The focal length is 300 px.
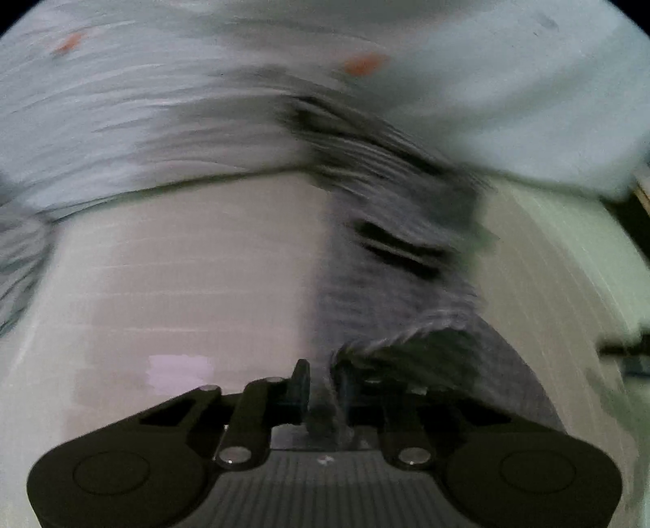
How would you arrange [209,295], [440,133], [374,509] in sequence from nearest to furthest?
[374,509], [209,295], [440,133]

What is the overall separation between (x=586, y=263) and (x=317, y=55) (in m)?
0.46

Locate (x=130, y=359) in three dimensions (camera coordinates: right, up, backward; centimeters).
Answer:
(-19.8, -7.1, -24.4)

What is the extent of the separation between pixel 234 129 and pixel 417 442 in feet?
1.45

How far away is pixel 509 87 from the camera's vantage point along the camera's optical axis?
29.9 cm

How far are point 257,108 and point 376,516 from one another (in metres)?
0.44

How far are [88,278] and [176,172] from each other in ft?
0.72

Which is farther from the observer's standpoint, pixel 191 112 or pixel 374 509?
pixel 191 112

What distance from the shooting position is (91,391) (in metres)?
0.22

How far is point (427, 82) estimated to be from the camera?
0.32 m

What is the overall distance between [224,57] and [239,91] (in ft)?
0.19

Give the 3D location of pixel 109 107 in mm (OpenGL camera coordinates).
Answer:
(-357, 290, -318)

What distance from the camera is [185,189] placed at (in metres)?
0.42

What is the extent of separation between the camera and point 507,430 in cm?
6.3

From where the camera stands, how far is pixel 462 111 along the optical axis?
34.4cm

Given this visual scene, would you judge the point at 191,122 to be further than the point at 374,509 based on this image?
Yes

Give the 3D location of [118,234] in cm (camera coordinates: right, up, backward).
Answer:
(-31.9, 8.0, -36.4)

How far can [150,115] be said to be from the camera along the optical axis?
1.131 ft

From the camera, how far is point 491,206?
1.248ft

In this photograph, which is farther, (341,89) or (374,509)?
(341,89)

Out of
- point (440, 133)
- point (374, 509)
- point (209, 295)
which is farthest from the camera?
point (440, 133)

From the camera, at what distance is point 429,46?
27.6 centimetres

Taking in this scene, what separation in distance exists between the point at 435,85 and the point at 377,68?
82 mm
